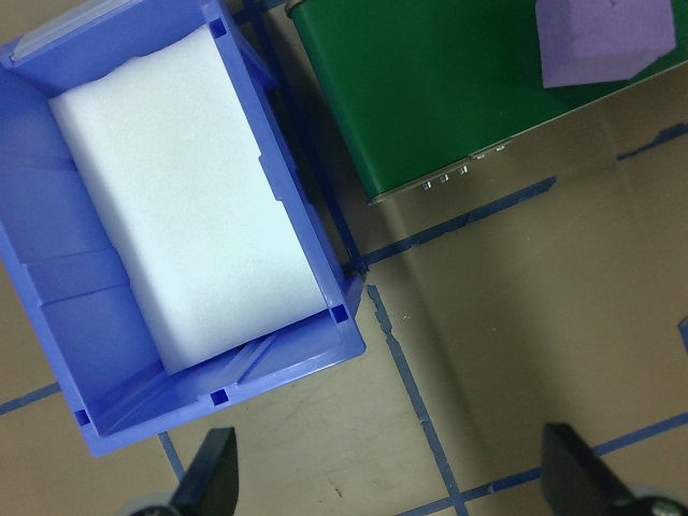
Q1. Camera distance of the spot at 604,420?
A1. Close to 444 mm.

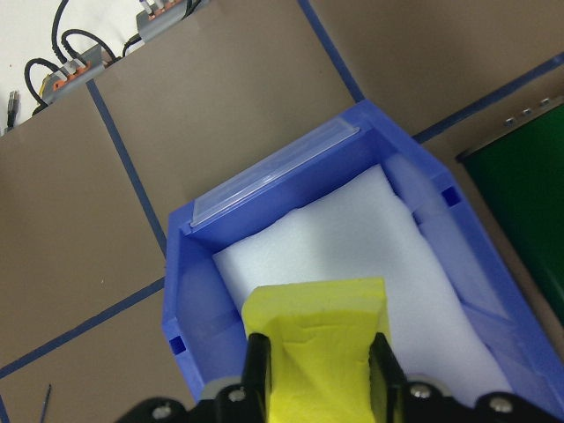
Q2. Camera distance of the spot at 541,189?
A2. Close to 291 mm.

